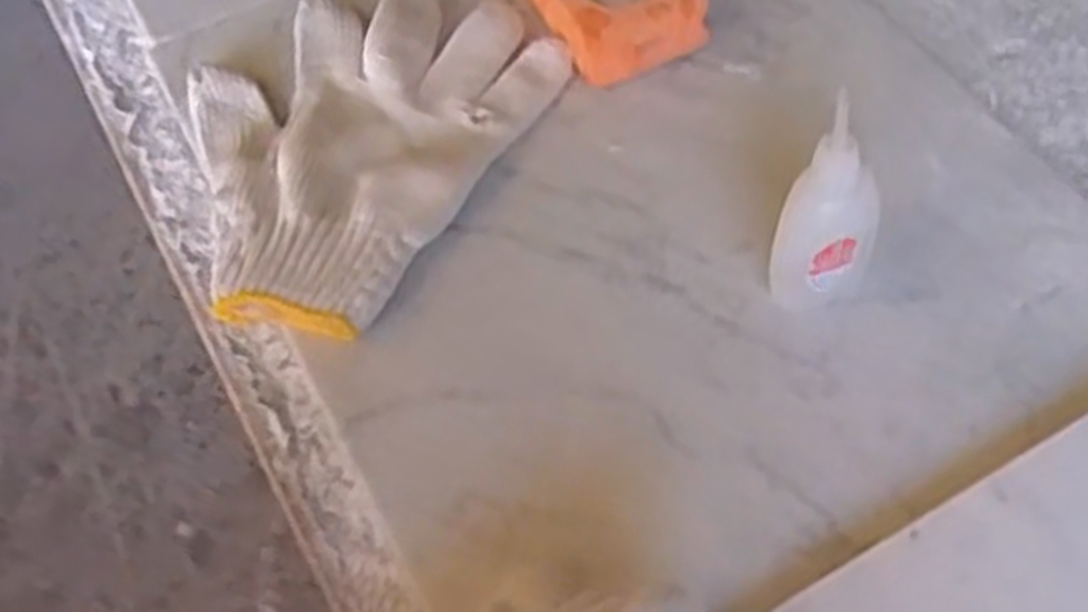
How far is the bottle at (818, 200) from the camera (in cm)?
42.9
